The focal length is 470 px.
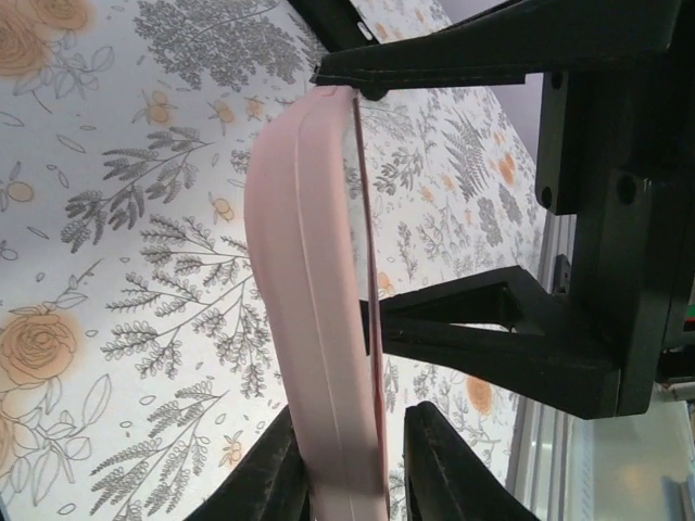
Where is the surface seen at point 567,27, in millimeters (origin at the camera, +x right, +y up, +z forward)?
(47, 50, 99)

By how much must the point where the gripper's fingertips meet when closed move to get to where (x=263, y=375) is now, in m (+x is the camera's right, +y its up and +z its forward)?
(-0.048, -0.027, 0.157)

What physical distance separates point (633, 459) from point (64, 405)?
0.705m

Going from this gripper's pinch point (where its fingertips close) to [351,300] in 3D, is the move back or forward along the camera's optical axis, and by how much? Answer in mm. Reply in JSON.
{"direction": "back", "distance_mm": 30}

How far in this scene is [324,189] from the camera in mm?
60

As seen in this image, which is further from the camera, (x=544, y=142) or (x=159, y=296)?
(x=159, y=296)

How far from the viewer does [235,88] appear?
12.25 inches

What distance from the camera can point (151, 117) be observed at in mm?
255

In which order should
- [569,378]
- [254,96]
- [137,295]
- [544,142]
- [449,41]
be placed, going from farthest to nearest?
[254,96]
[137,295]
[544,142]
[569,378]
[449,41]

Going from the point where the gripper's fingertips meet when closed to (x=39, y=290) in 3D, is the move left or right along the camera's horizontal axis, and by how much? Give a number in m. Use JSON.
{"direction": "left", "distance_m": 0.126}

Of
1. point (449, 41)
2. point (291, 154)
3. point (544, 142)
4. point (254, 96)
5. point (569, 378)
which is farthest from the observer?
point (254, 96)

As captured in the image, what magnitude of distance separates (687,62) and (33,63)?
25.6 centimetres

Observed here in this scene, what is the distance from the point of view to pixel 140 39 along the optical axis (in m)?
0.267

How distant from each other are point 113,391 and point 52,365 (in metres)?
0.026

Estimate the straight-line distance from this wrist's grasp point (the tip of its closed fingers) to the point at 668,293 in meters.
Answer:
0.087

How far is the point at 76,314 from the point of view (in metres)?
0.195

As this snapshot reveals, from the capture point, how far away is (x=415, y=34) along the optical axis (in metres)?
0.580

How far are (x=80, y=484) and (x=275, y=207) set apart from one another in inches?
6.81

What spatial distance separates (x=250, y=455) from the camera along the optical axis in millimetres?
69

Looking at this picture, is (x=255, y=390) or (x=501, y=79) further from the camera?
(x=255, y=390)

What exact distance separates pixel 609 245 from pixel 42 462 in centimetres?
20.3

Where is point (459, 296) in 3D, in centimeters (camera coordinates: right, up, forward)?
(4.1, -1.3, 17.0)

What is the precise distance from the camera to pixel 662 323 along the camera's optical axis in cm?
12.2

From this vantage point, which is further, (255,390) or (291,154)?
(255,390)

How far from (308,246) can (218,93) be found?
0.883ft

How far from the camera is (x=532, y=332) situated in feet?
0.493

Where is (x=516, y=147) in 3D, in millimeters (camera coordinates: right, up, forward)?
(266, 179, 735)
